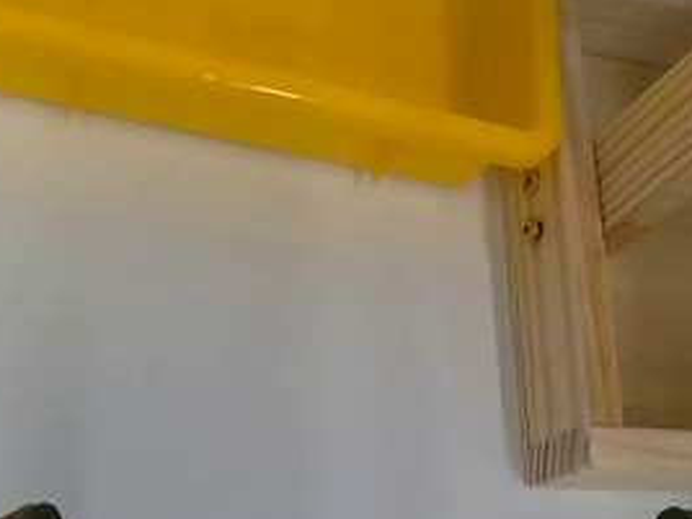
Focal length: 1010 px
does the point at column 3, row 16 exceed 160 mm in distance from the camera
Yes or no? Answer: Yes.
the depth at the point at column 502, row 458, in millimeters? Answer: It's roughly 419 mm from the lens.
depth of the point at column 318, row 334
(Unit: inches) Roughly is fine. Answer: The point at column 318, row 334 sits about 16 in away.
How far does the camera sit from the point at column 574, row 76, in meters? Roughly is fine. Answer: Roughly 0.44 m.
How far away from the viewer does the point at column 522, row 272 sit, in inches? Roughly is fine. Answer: Estimated at 17 in.
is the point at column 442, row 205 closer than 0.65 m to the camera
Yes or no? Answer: Yes.
